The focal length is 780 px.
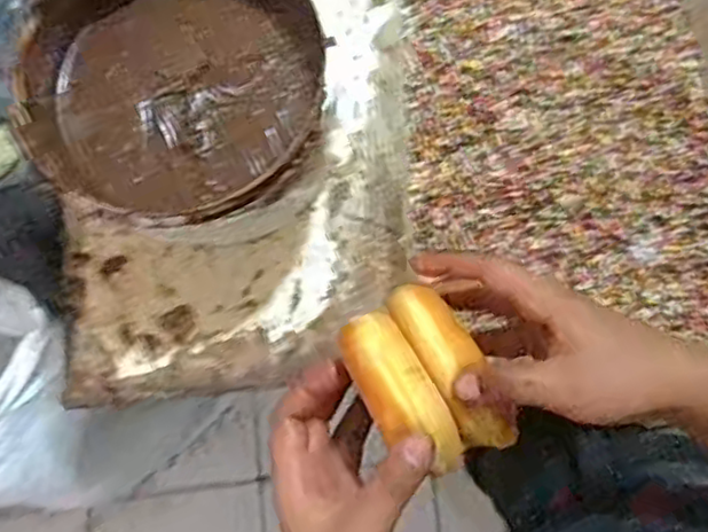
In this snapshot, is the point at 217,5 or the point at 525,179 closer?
the point at 217,5

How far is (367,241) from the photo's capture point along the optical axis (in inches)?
26.44

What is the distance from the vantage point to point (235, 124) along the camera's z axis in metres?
0.575

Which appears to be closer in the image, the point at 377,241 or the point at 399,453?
the point at 399,453

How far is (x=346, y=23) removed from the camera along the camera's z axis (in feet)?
2.336

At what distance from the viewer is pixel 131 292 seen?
0.683 meters

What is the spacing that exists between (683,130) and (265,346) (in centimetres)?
40.5

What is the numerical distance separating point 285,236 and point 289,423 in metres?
0.247

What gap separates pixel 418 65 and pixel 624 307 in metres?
0.270

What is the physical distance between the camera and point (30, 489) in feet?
3.512

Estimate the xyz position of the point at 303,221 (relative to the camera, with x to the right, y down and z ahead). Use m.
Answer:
(-0.043, -0.039, 0.676)

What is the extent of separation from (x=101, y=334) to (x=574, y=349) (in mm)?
422

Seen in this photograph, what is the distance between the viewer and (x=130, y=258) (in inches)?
27.03

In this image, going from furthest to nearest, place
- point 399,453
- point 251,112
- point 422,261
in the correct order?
point 251,112 > point 422,261 > point 399,453

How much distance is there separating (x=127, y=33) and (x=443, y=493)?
105.5 cm

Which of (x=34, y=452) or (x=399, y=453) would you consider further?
(x=34, y=452)

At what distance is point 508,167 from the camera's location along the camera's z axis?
66.3cm

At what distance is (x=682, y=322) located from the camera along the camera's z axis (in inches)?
24.26

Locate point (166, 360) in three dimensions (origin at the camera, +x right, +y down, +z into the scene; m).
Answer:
(-0.154, 0.077, 0.673)

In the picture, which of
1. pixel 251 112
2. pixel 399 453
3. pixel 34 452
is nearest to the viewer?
pixel 399 453

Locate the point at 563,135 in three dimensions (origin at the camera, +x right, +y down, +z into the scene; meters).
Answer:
(0.182, -0.113, 0.656)

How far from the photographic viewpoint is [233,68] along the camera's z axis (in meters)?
0.587

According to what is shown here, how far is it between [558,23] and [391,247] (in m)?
0.247
